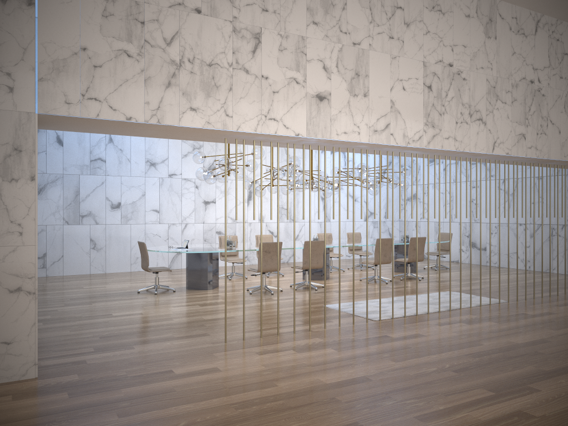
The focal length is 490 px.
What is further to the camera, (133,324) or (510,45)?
(510,45)

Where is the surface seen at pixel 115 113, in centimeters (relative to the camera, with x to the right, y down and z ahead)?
(-171, -101, 500)

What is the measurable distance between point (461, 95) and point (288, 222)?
843cm

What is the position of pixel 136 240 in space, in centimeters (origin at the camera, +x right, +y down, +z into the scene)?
(-388, 72, 1297)

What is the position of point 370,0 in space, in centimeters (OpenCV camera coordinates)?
(117, -286, 663)

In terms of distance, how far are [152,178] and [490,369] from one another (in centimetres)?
1028

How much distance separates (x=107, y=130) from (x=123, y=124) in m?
0.50

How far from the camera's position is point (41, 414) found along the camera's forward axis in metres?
3.80

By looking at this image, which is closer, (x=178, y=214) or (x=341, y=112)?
(x=341, y=112)

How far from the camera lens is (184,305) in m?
8.21

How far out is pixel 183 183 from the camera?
13593 millimetres

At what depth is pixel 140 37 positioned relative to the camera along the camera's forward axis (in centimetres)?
512

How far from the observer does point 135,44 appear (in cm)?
509

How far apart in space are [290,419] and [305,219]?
1197 cm

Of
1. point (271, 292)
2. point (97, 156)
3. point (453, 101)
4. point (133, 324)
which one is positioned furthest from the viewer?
point (97, 156)

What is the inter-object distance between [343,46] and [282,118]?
54.3 inches

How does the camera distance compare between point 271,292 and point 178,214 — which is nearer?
point 271,292

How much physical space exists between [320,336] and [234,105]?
3012mm

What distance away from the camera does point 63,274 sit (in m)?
12.1

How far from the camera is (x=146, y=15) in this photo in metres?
5.15

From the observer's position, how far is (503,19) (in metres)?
8.01

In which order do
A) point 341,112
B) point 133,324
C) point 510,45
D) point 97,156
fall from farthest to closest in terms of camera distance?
point 97,156 > point 510,45 > point 133,324 > point 341,112

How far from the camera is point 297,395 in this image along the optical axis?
4.20 m
